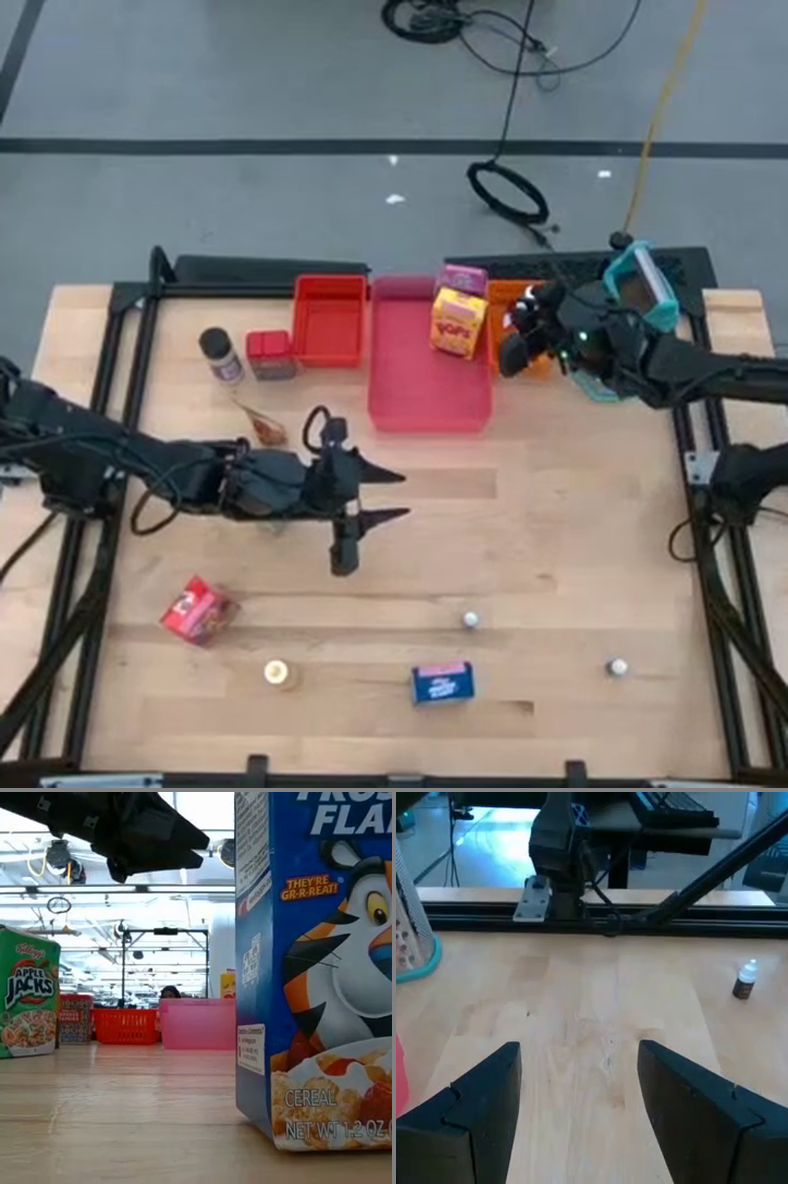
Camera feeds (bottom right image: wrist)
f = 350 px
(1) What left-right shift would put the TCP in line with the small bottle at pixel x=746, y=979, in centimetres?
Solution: 21.8 centimetres to the right.
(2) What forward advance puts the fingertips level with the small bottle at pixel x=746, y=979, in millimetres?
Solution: 284 millimetres.
